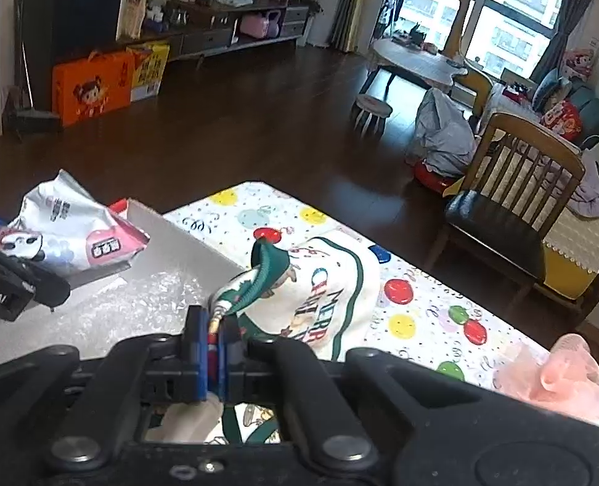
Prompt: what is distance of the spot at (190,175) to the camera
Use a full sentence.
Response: Along the camera's viewing axis, the spot at (190,175) is 2.02 m out.

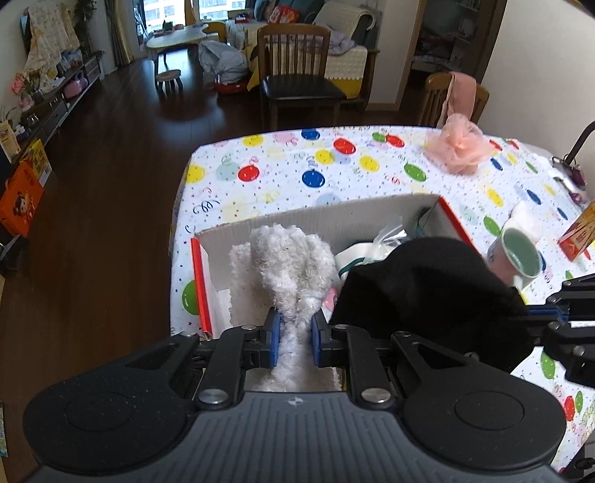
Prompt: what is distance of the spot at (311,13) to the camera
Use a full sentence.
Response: Along the camera's viewing axis, the spot at (311,13) is 1.94 m out.

